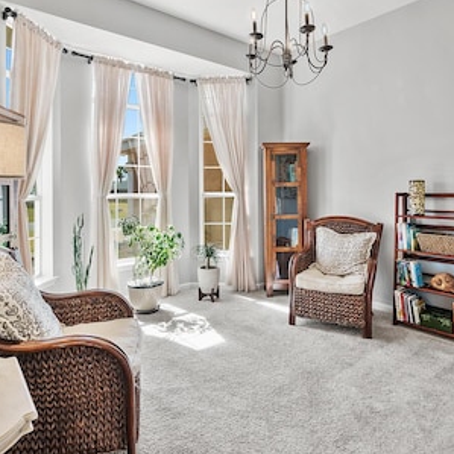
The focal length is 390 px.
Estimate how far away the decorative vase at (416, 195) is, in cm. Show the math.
Edge pixels: (417, 179), (416, 214)
True size ≈ 31.7 cm
Size in pixels = √((417 − 416)² + (214 − 179)²) = 35 px
Distance = focal length × true size / size in pixels = 390 × 31.7 / 35 = 353.2 cm
